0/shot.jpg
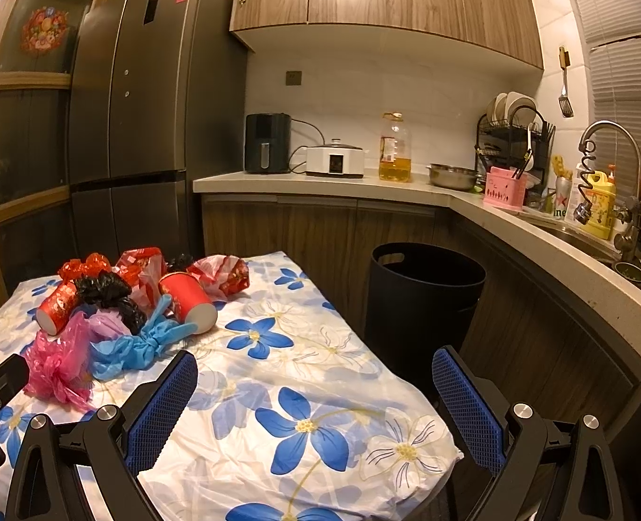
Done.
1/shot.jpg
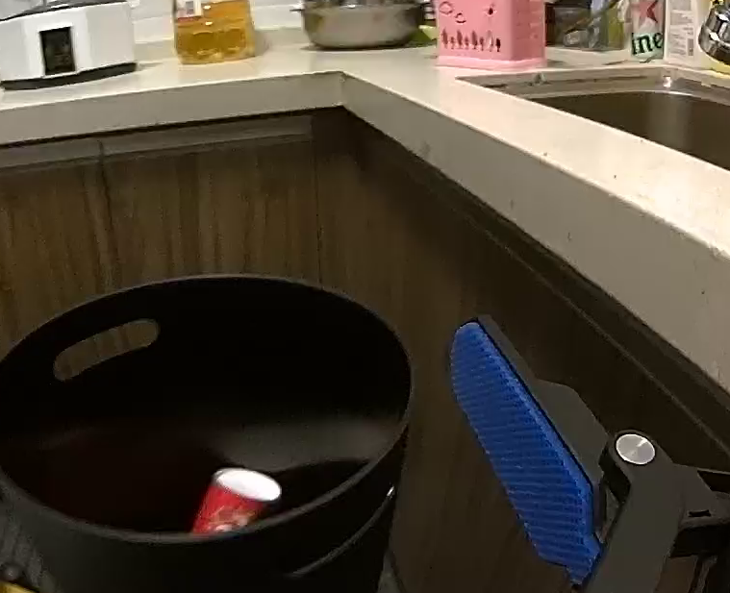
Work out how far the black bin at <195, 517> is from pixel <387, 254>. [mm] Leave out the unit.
434

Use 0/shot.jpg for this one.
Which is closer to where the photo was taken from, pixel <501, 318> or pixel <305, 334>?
pixel <305, 334>

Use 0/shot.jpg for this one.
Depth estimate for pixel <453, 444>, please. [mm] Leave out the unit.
228

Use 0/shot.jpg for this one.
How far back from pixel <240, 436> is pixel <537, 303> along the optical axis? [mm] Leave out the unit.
192

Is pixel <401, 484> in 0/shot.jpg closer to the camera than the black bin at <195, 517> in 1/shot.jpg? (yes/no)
Yes.

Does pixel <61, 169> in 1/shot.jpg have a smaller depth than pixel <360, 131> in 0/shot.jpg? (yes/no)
Yes.

